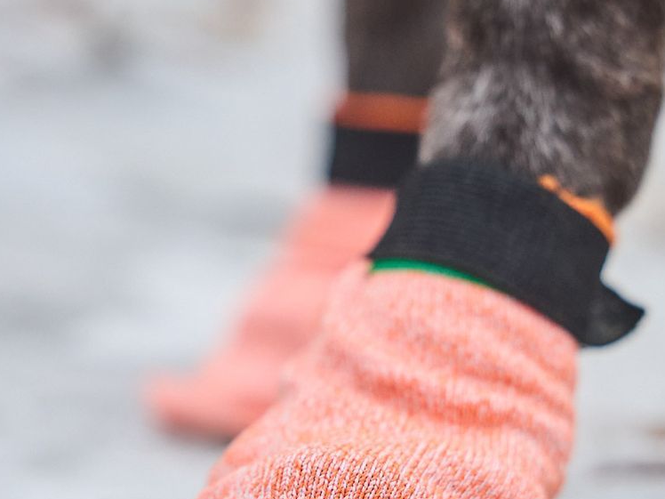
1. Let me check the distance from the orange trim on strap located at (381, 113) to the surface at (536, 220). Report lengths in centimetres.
Around 19.3 cm
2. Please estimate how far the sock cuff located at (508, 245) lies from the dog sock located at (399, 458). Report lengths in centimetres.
Around 5.1 cm
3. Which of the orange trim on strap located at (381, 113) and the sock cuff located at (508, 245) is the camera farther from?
The orange trim on strap
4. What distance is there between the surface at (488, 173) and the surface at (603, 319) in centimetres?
Around 3.8 cm
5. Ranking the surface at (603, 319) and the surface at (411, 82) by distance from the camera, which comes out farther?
The surface at (411, 82)
